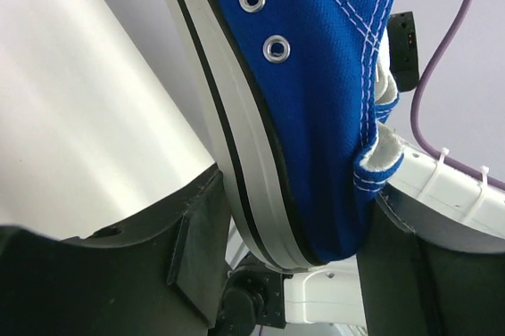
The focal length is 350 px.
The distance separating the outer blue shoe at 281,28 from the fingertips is 0.074 meters.
